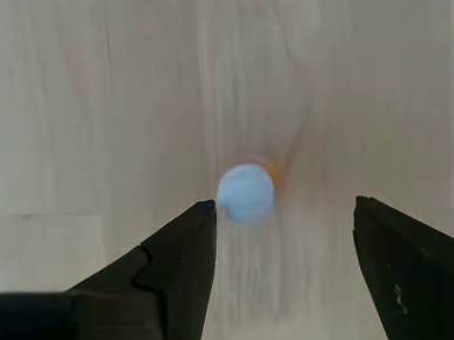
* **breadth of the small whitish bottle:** 18 mm.
